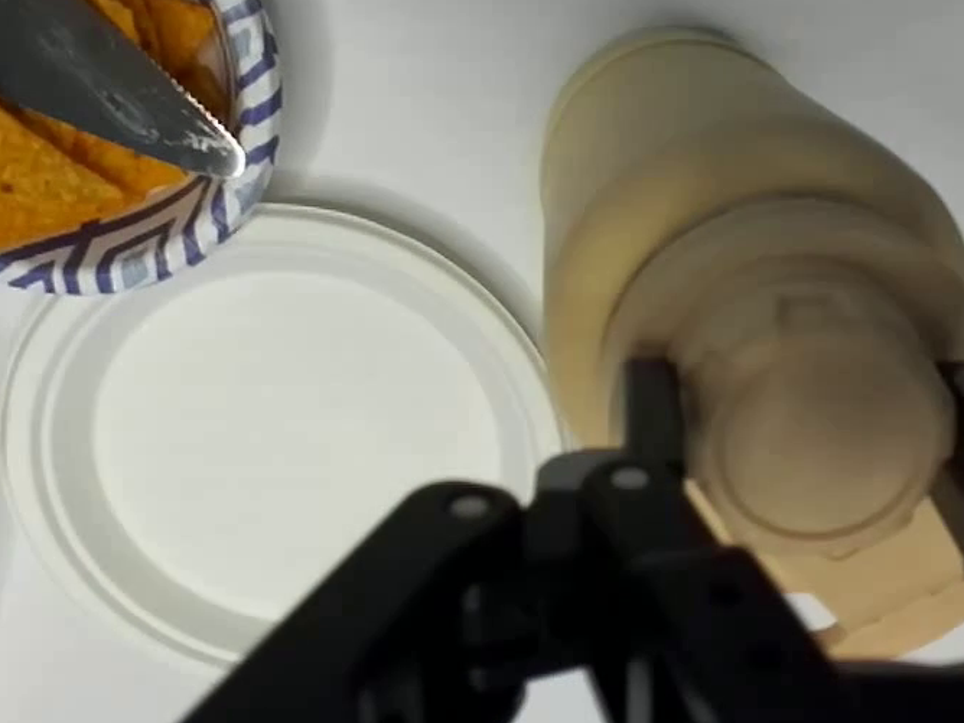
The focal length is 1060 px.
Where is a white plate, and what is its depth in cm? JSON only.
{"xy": [246, 400], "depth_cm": 42.6}
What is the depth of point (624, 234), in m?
0.194
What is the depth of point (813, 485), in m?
0.155
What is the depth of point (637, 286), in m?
0.179
